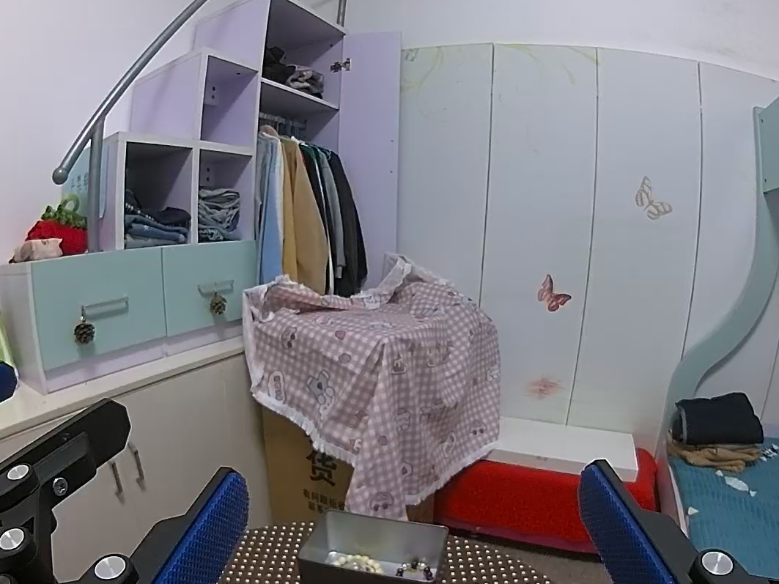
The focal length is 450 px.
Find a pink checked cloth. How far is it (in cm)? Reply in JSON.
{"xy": [389, 374], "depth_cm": 107.0}
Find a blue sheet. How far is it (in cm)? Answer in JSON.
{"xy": [768, 516], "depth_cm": 90.7}
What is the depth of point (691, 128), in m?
1.251
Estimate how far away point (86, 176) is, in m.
0.920
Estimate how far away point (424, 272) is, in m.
1.712
